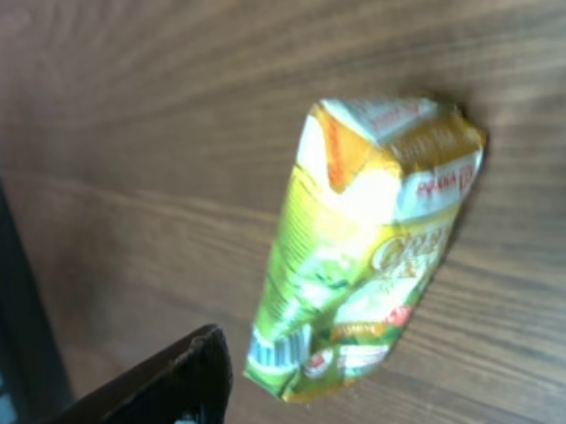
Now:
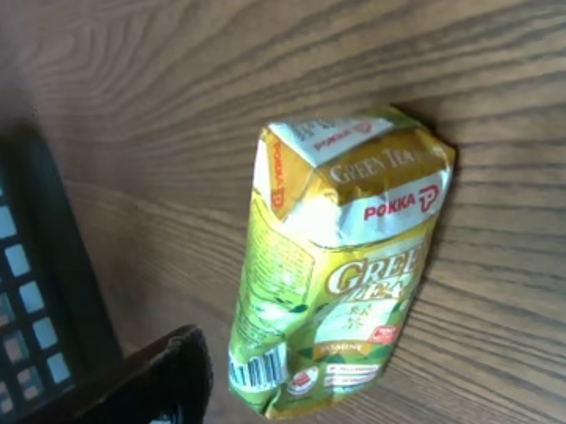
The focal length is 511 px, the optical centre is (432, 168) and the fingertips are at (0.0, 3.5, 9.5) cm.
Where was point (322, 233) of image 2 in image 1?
[377, 207]
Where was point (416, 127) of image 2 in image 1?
[452, 110]
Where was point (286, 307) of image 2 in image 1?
[325, 283]
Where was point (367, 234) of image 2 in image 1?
[415, 209]
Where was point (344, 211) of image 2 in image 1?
[402, 185]
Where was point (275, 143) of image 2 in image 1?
[328, 118]
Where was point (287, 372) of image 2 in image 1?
[309, 353]
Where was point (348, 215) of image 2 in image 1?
[405, 189]
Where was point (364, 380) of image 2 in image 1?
[373, 362]
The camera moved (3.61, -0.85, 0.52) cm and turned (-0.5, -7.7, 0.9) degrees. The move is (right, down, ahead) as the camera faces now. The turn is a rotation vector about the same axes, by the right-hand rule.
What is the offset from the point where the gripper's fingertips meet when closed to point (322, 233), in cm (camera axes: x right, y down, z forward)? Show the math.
Match in image 1: (377, 207)
Lens distortion: small
With the camera's turn undone = (377, 207) rotated by (0.5, 7.7, -0.9) degrees = (446, 203)
Shift in x = 446 − 322 = 124 px
Pixels from centre = 446 − 432 = 14 px
Depth = (focal length × move right − pixels from centre × move ahead) / shift = (511 × 3.61 − 14 × 0.52) / 124 = (1844.71 − 7.28) / 124 = 1837.43 / 124 = 14.8 cm
Right of the camera = (x − centre x) × depth / focal length = (322 − 432) × 14.8 / 511 = -3.2 cm
Down from the camera = (y − centre y) × depth / focal length = (233 − 168) × 14.8 / 511 = 1.9 cm
From the fingertips = (right, down, depth) − fingertips = (-3.2, 1.9, 14.8) − (0.0, 3.5, 9.5) = (-3.2, -1.6, 5.3) cm
Would the fingertips close on that exact spot? no
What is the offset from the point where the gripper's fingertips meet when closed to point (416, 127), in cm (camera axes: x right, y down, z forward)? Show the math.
Match in image 1: (452, 110)
Lens distortion: small
With the camera's turn undone = (452, 110) rotated by (0.5, 7.7, -0.9) degrees = (521, 104)
Shift in x = 521 − 416 = 105 px
Pixels from centre = 521 − 432 = 89 px
Depth = (focal length × move right − pixels from centre × move ahead) / shift = (511 × 3.61 − 89 × 0.52) / 105 = (1844.71 − 46.28) / 105 = 1798.43 / 105 = 17.1 cm
Right of the camera = (x − centre x) × depth / focal length = (416 − 432) × 17.1 / 511 = -0.5 cm
Down from the camera = (y − centre y) × depth / focal length = (127 − 168) × 17.1 / 511 = -1.4 cm
From the fingertips = (right, down, depth) − fingertips = (-0.5, -1.4, 17.1) − (0.0, 3.5, 9.5) = (-0.5, -4.9, 7.6) cm
Would the fingertips close on that exact spot? no
